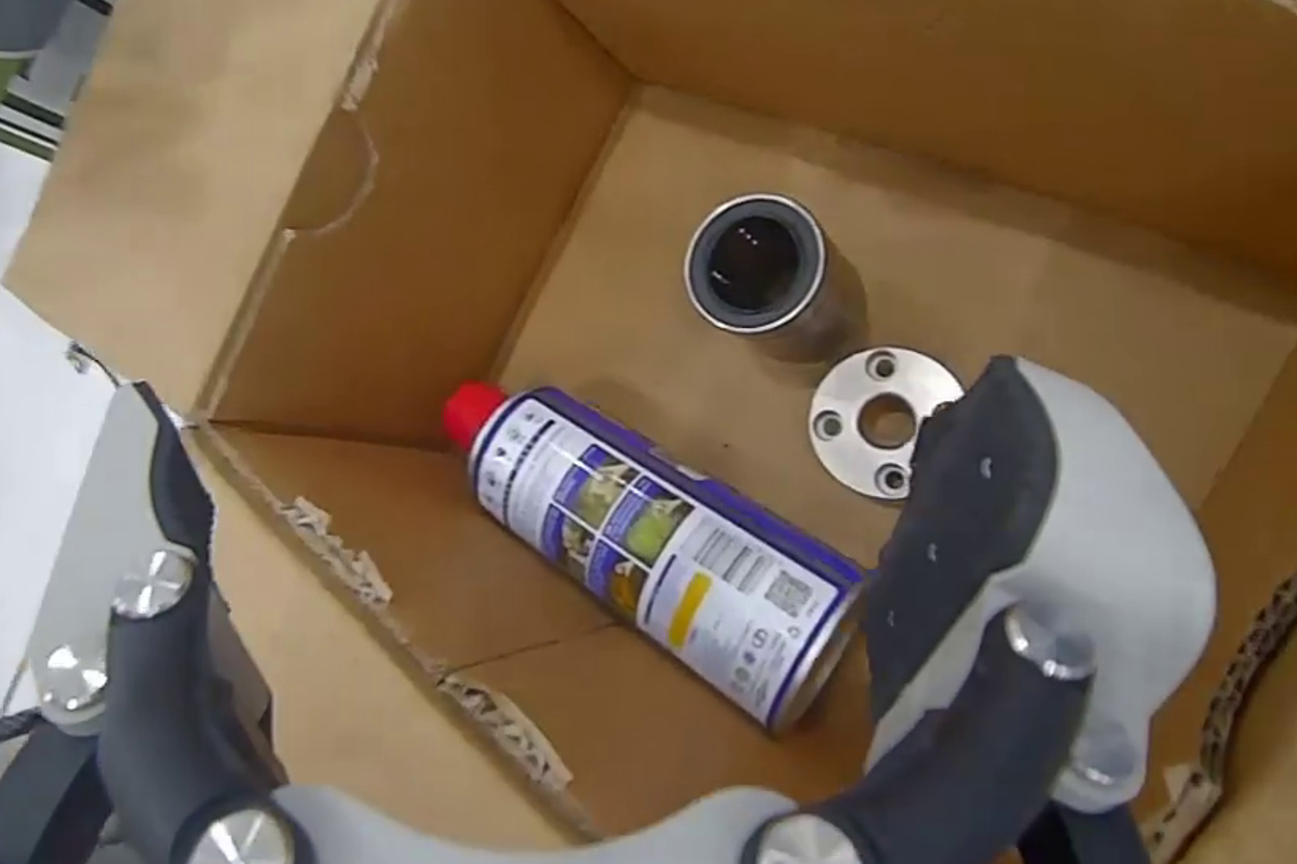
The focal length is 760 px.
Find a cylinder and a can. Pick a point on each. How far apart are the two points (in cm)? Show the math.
Cylinder: pixel (758, 282), depth ≈ 27.3 cm
Can: pixel (666, 558), depth ≈ 26.8 cm
Difference in the image plane ≈ 10.4 cm
Depth difference = 27.3 - 26.8 = 0.5 cm
Total distance = sqrt(difference in the image plane^2 + depth difference^2) = sqrt(10.4^2 + 0.5^2) = 10.4 cm
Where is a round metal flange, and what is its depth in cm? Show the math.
Pixel: (883, 416)
Opposite edges: (837, 482), (909, 350)
Apparent span = sqrt((909 - 837)^2 + (482 - 350)^2) = 150 px
Actual span ≈ 5.6 cm
Distance from the camera = focal length * actual span / apparent span = 760 * 5.6 / 150 = 28.4 cm
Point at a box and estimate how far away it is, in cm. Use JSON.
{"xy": [1001, 65], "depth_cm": 20.4}
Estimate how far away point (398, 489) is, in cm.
31.7
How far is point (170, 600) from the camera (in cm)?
8.1
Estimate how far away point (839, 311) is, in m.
0.280
